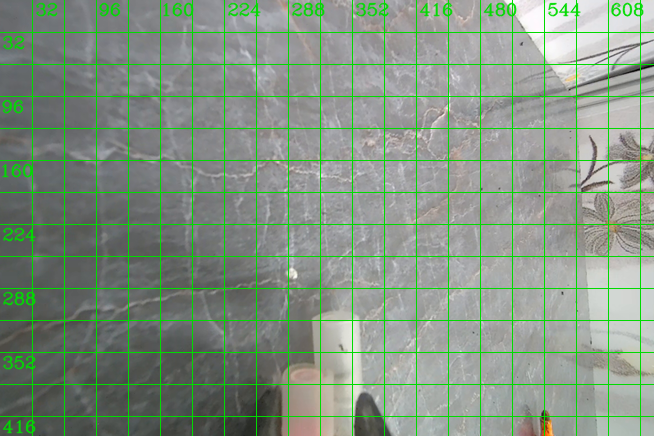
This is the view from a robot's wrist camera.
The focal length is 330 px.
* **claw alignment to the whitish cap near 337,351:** 0.8 centimeters to the right, 0.6 centimeters up
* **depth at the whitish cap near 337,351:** 10.4 centimeters
